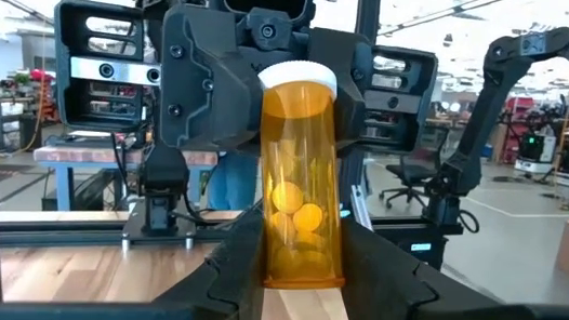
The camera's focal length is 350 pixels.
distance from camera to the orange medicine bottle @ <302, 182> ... 9.8cm.
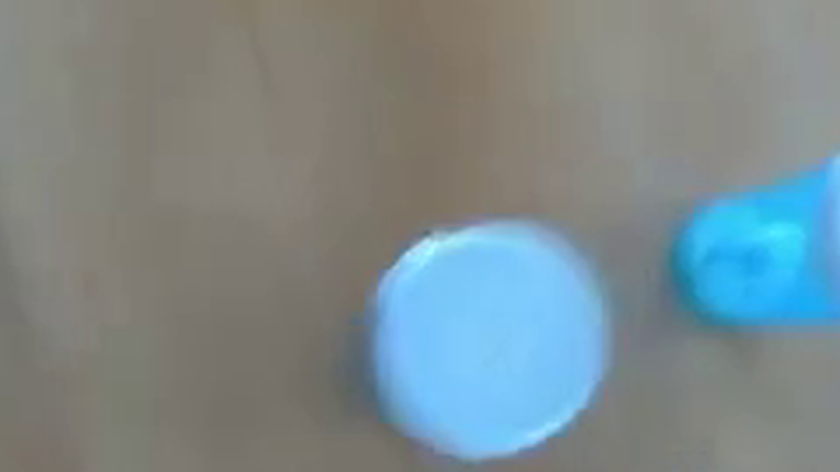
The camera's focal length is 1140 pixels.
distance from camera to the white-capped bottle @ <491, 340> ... 13.3cm.
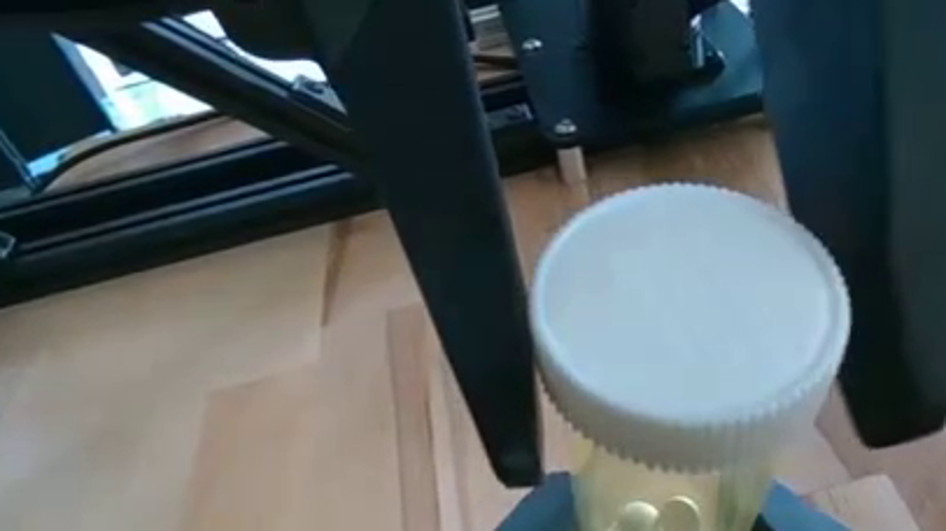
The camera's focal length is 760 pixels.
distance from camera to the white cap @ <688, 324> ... 6.1cm.
